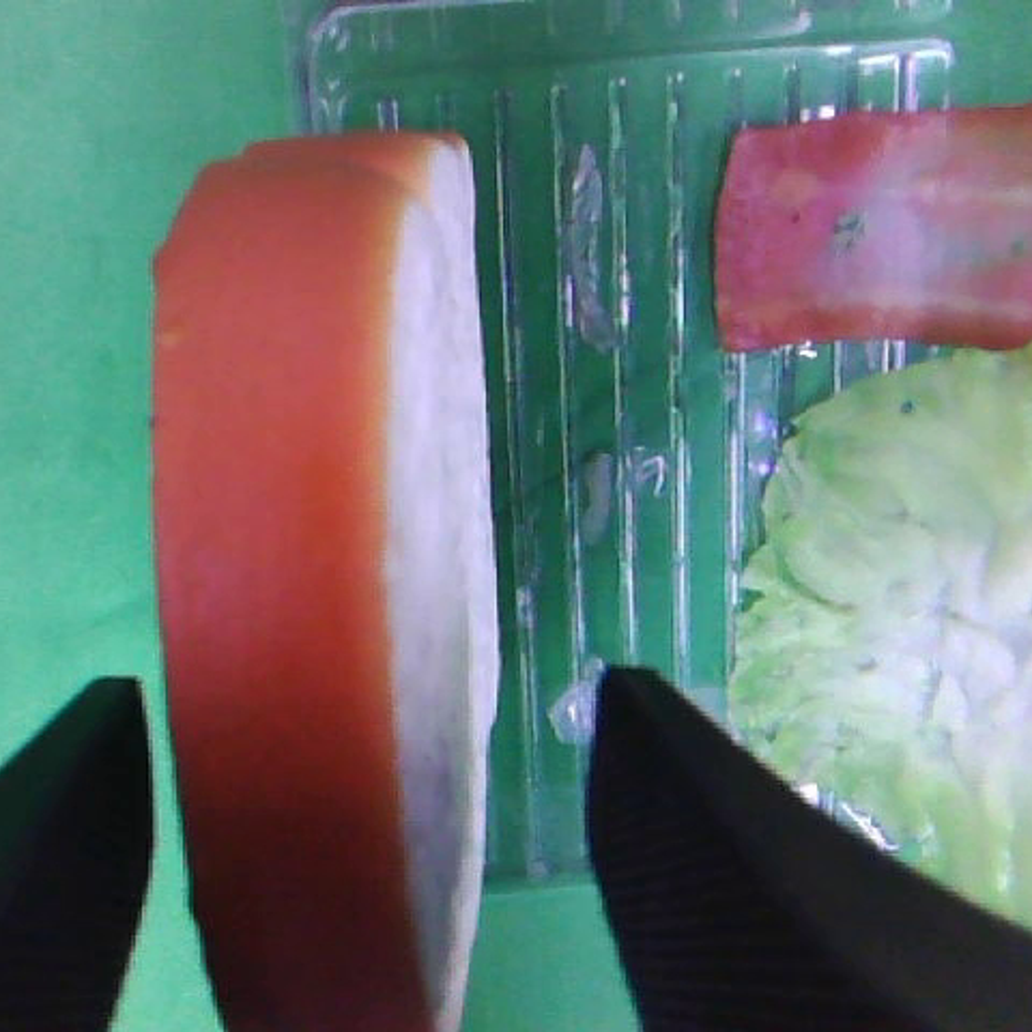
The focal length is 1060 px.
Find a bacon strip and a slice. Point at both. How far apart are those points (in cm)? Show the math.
Bacon strip: at (886, 226), depth ≈ 20.9 cm
Slice: at (327, 581), depth ≈ 7.7 cm
Offset in the image plane ≈ 11.8 cm
Depth offset = 20.9 - 7.7 = 13.2 cm
Straight-line distance = √(offset in the image plane² + depth offset²) = √(11.8² + 13.2²) = 17.7 cm
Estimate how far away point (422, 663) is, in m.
0.089
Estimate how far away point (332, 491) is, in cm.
7.7
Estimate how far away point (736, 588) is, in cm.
22.6
